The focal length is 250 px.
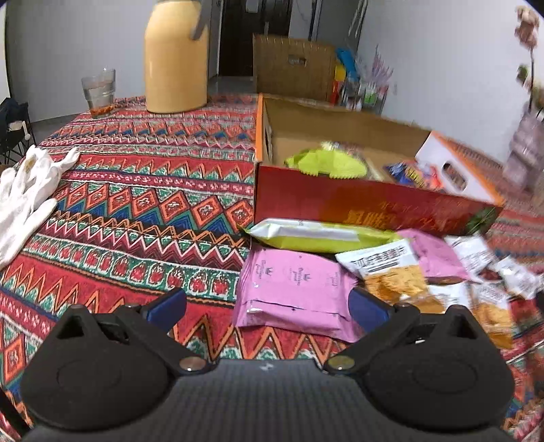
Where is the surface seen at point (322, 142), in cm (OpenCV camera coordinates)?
(9.1, -14.4, 40.9)

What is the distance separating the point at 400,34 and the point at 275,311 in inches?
87.18

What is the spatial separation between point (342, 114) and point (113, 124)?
436mm

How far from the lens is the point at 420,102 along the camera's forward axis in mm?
1249

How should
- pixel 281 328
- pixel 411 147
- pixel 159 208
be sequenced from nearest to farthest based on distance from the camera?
pixel 281 328, pixel 159 208, pixel 411 147

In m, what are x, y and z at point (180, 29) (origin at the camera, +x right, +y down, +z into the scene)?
(-0.165, -0.370, 0.347)

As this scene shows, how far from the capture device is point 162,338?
2.78 inches

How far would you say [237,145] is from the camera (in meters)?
0.369

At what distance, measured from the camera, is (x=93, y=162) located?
0.311 metres

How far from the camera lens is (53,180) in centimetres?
24.0

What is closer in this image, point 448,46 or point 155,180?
point 155,180

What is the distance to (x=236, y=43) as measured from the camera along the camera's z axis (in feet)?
11.986

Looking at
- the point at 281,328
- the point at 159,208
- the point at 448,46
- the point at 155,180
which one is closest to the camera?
the point at 281,328

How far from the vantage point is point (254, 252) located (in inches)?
7.91

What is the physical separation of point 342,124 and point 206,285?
1.115ft

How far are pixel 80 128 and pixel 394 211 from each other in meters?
0.598

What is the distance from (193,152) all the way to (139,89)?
2.705 m

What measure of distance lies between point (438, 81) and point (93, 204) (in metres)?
1.638

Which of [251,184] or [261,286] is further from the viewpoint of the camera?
[251,184]

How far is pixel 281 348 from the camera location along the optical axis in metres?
0.163

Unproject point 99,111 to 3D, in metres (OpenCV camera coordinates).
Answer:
(-0.389, -0.267, 0.443)

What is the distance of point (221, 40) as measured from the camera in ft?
11.829

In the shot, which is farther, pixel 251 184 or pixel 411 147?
pixel 411 147
